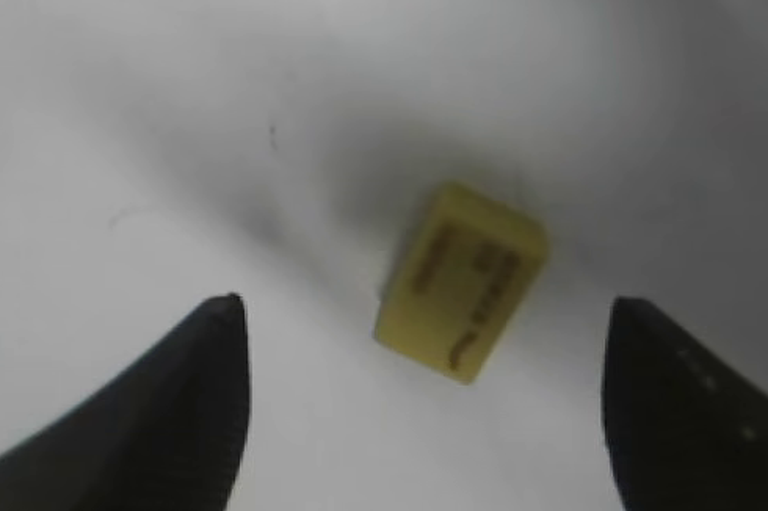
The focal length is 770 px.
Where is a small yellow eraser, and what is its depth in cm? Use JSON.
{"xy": [461, 282], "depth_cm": 14.3}
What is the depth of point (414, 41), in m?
0.137
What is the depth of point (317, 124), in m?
0.145
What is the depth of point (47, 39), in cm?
14.5
